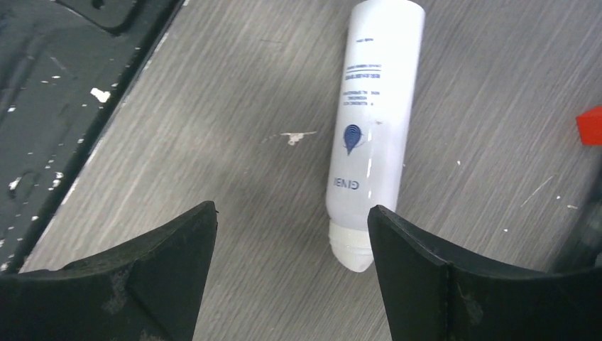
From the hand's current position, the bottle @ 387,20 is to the right.
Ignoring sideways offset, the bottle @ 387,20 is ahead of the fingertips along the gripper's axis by 3.5 inches.
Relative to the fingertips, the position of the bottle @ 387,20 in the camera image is higher.
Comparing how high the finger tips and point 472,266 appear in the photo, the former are higher.
